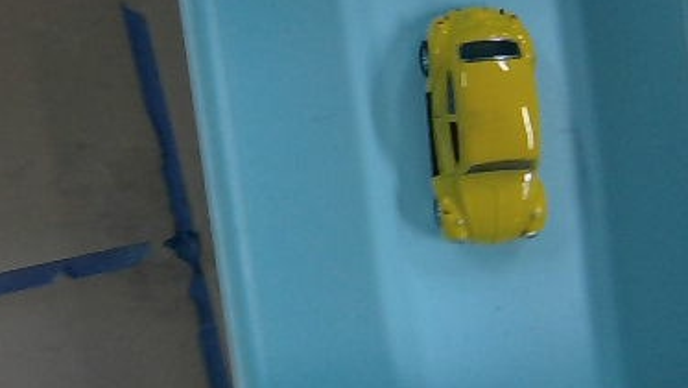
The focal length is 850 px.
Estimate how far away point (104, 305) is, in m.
0.40
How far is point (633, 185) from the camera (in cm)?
40.0
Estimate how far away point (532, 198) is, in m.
0.37
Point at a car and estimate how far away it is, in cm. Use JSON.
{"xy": [476, 56], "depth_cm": 36.0}
